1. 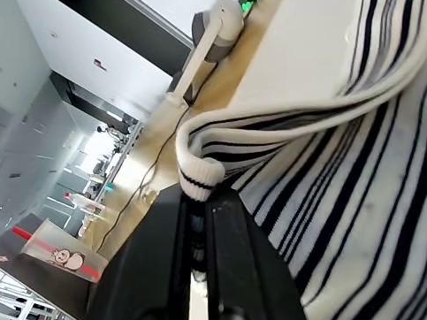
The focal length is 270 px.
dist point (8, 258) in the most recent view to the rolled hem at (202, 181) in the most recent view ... 0.600 m
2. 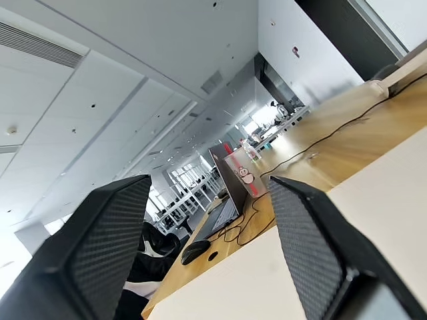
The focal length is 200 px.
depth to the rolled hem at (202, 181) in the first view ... 0.076 m
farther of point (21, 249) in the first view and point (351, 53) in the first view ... Point (21, 249) in the first view
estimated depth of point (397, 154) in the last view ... 0.324 m
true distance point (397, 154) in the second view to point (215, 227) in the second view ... 0.528 m
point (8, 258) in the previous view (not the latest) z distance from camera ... 0.492 m
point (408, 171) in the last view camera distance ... 0.272 m
